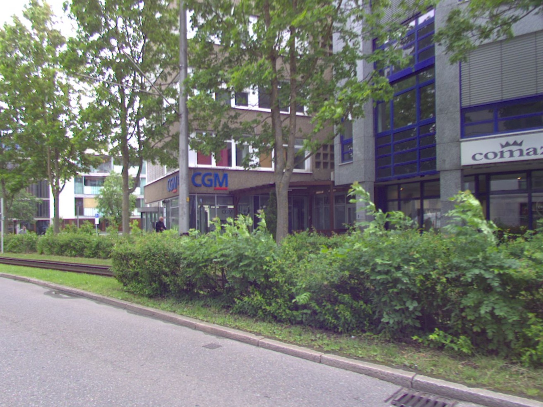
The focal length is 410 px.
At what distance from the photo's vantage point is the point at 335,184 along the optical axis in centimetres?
2306

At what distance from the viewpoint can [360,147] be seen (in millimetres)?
17575

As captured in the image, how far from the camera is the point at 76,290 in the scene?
9391 millimetres

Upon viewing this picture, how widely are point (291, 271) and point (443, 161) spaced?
972 cm

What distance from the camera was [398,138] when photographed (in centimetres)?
1641

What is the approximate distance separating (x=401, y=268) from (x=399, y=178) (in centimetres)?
1208

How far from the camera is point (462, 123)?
1392 cm

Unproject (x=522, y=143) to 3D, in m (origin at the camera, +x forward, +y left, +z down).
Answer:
(12.73, -7.18, -1.66)

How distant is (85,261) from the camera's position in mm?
17436

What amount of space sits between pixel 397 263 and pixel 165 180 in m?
21.8

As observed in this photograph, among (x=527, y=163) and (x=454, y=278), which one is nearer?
(x=454, y=278)

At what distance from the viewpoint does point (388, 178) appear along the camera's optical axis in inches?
670

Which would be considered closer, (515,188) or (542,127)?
(542,127)

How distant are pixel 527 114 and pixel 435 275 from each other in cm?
1053

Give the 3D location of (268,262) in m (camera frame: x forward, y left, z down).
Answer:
(6.04, 0.05, 0.84)

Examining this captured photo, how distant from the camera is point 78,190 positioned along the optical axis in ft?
164

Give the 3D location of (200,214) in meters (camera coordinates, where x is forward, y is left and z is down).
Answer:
(22.29, 3.88, 0.55)

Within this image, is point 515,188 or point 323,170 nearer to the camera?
point 515,188

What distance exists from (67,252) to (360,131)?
14.2m

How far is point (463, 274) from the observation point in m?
4.68

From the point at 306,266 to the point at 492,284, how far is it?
245cm

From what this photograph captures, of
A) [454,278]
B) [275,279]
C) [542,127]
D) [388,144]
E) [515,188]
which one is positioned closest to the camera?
[454,278]

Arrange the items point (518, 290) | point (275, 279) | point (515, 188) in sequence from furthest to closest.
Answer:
point (515, 188) → point (275, 279) → point (518, 290)
